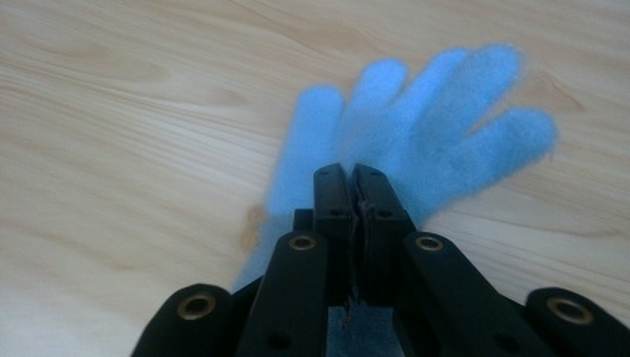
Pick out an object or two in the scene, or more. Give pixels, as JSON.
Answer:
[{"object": "blue glove", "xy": [431, 127]}]

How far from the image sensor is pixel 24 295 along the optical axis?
12.9 centimetres

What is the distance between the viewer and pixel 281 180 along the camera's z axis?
14.2 centimetres

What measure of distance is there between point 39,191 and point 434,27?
0.220 meters

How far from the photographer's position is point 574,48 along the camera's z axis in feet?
0.580

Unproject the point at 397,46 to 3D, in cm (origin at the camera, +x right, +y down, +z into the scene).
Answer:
(4.6, -7.3, 18.0)

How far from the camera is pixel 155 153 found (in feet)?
0.506

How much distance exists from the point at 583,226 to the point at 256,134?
0.150 meters

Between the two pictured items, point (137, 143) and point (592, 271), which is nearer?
point (592, 271)

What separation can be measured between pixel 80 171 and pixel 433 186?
0.524 feet

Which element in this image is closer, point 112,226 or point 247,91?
point 112,226

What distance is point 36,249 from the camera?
13.6cm

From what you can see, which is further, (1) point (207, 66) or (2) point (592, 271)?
(1) point (207, 66)

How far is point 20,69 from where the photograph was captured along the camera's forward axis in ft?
0.584

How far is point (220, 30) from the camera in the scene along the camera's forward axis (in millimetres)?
188

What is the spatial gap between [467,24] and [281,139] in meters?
0.129

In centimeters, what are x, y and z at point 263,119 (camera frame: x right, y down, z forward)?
(-2.5, -2.9, 16.1)

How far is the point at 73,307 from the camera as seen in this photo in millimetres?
127
